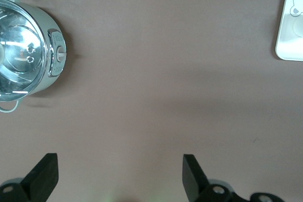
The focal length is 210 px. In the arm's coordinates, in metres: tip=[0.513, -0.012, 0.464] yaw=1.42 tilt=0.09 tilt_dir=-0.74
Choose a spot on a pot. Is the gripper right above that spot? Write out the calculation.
Pot: pixel (3, 56)
Spot straight below the gripper: (138, 80)
Gap right in the image ≈ -0.291 m
Gap up in the image ≈ 0.081 m
Image right, in the arm's axes = (cos(yaw), sin(yaw)) = (cos(1.42), sin(1.42)) = (0.150, 0.989)
Image up, in the arm's axes = (-sin(yaw), cos(yaw)) = (-0.989, 0.150)
Move = gap right × image right + gap up × image up = -0.291 × (0.150, 0.989) + 0.081 × (-0.989, 0.150) = (-0.124, -0.276) m
Goal = tip + move = (0.513, -0.012) + (-0.124, -0.276) = (0.389, -0.288) m
Length of the move = √((-0.124)² + (-0.276)²) = 0.303 m
Lined up (within 0.02 m)? 0.303 ≥ 0.02, so no
